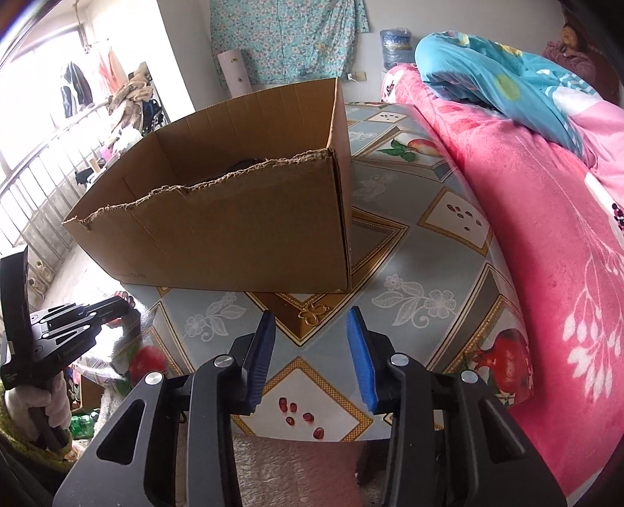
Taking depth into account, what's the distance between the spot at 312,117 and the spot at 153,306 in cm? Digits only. 29.0
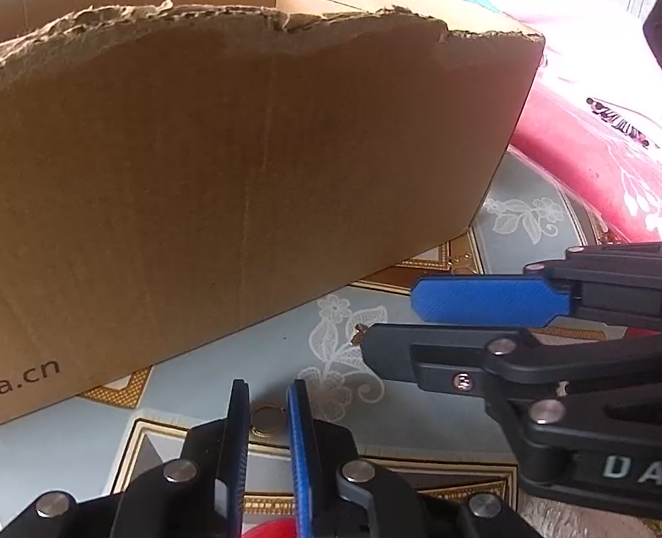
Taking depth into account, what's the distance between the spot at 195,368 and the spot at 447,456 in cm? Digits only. 9.3
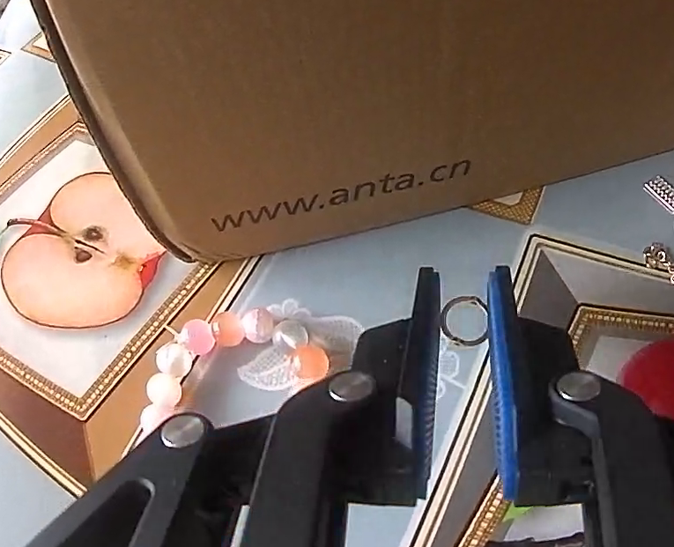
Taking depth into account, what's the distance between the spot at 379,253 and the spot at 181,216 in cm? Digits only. 6.1
